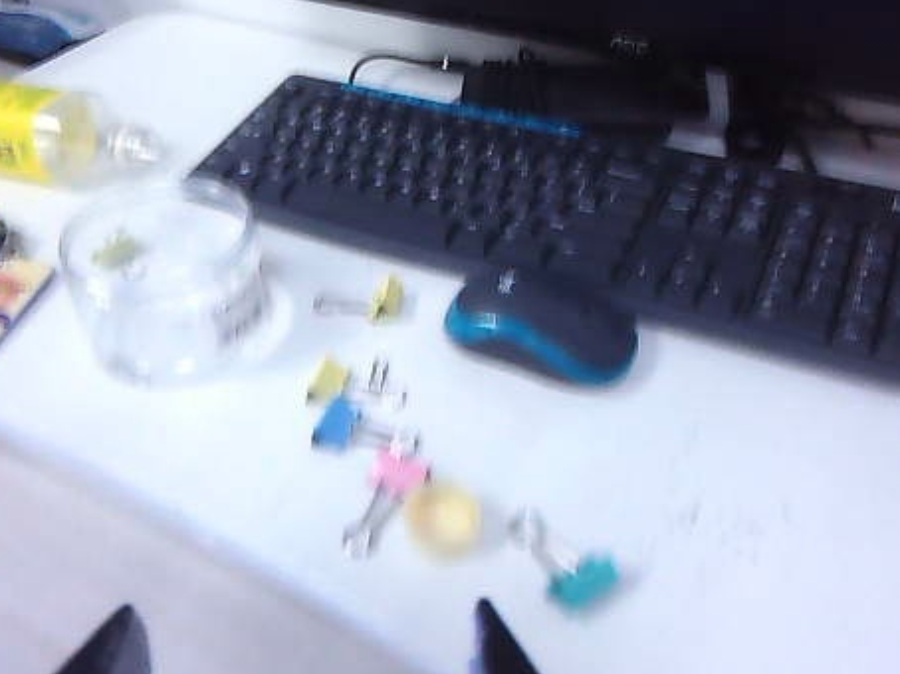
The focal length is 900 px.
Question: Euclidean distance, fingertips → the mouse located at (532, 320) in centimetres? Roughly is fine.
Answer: about 35 cm

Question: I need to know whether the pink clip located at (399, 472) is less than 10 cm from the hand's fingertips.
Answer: no

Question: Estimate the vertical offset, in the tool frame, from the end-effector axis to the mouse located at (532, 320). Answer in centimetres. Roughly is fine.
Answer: down 17 cm

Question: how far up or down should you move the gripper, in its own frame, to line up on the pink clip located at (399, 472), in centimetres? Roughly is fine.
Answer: down 21 cm

